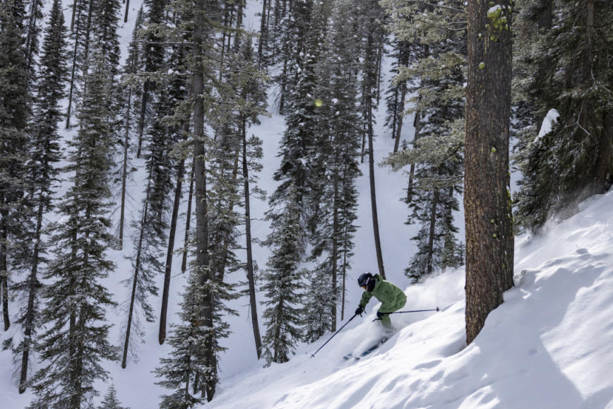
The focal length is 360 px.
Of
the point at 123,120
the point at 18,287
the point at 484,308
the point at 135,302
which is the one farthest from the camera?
the point at 123,120

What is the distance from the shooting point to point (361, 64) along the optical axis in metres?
22.4

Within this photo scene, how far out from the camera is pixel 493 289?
504 cm

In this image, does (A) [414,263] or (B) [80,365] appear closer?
(B) [80,365]

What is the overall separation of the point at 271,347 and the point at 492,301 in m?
16.0

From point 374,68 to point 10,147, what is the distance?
22567 millimetres

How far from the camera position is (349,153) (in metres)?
24.2

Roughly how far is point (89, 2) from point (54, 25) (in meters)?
13.7

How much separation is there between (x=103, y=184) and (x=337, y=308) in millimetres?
16336

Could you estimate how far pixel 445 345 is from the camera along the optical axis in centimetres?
515

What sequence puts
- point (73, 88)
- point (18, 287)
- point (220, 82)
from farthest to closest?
point (73, 88) → point (18, 287) → point (220, 82)

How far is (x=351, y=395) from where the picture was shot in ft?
17.6

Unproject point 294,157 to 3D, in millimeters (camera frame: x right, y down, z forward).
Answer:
(-935, -3484, 26726)

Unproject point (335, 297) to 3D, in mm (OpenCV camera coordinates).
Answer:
(1683, 5470, 20957)

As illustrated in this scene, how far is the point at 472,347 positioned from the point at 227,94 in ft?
36.0

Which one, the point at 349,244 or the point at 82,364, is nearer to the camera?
the point at 82,364

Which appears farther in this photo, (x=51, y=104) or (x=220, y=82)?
(x=51, y=104)

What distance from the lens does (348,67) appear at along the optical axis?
86.8 ft

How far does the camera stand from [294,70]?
3530 cm

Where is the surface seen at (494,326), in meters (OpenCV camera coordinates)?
(2.47, 1.60, 4.66)

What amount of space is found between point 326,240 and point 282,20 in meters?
42.9

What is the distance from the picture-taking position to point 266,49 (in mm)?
49348

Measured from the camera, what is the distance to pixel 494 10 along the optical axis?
505cm
